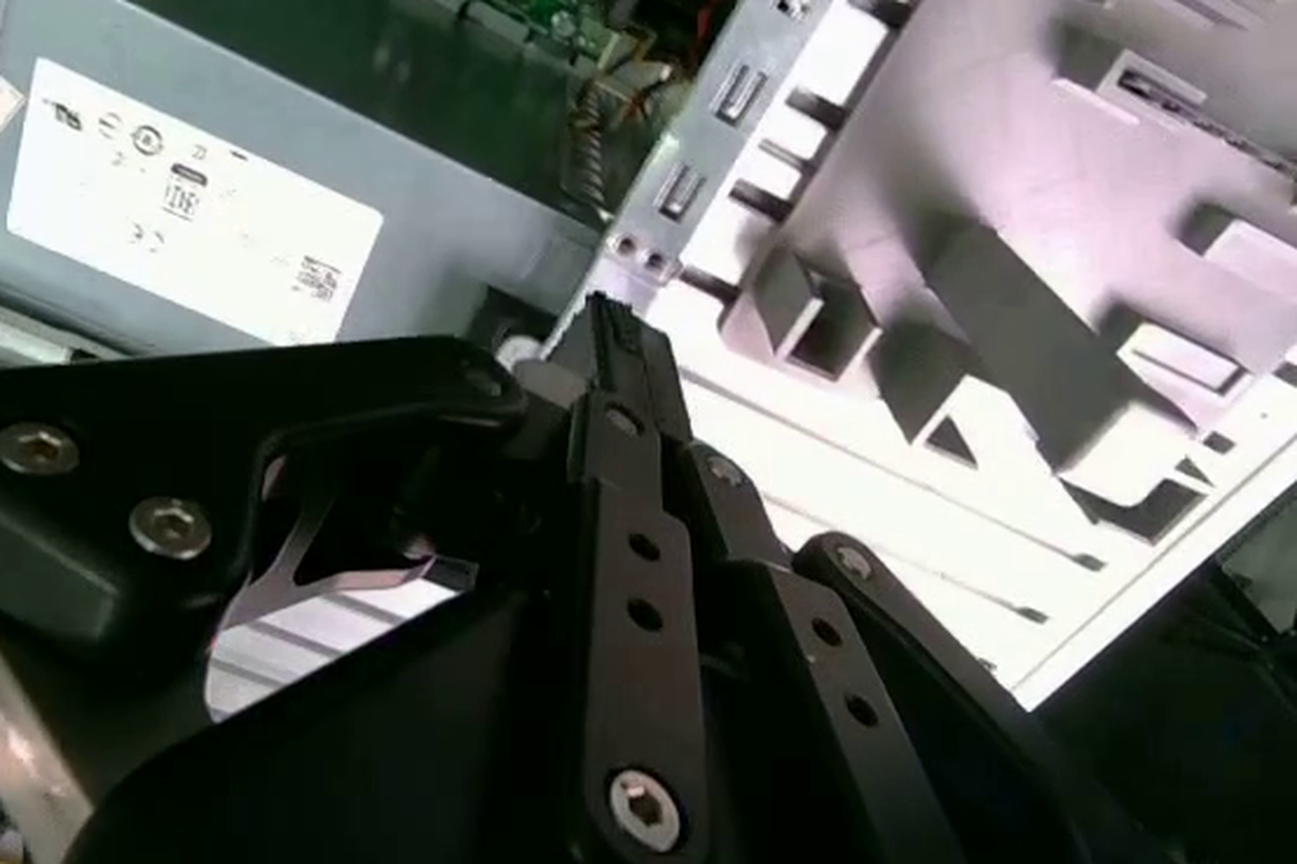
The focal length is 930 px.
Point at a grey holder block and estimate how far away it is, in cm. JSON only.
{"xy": [1106, 432], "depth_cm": 24.2}
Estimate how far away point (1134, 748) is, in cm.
167.2
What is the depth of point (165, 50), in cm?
19.1
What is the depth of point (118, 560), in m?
0.071
